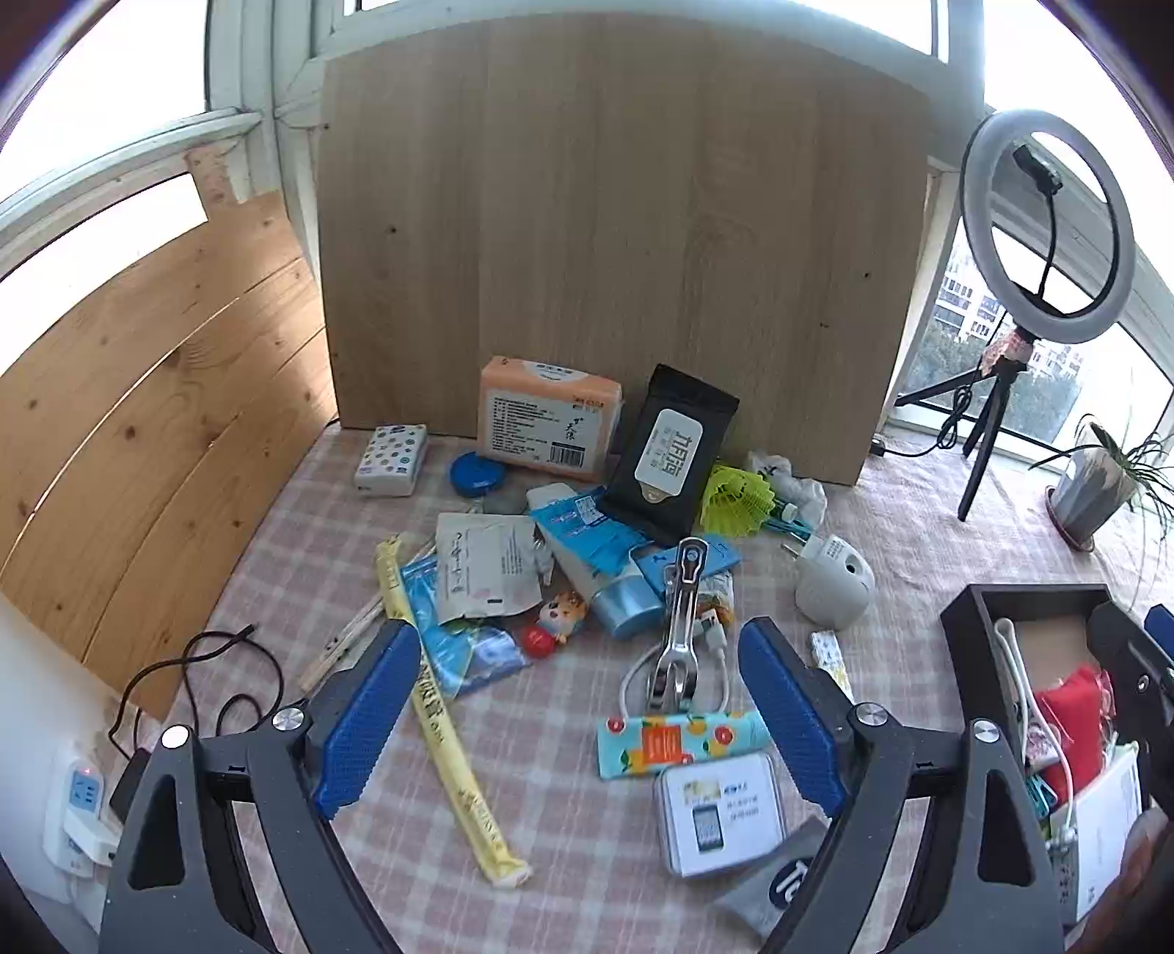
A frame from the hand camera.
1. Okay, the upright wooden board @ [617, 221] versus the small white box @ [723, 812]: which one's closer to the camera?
I'd say the small white box.
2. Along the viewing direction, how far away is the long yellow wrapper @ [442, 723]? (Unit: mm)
Depth: 226 mm.
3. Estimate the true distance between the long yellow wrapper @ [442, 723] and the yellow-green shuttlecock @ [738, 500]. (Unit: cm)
~27.3 cm
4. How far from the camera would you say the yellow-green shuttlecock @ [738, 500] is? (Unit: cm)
The yellow-green shuttlecock @ [738, 500] sits about 35.1 cm away.
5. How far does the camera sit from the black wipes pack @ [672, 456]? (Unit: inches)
13.4 in, roughly.
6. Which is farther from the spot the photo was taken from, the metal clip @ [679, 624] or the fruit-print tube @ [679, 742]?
The metal clip is the more distant one.
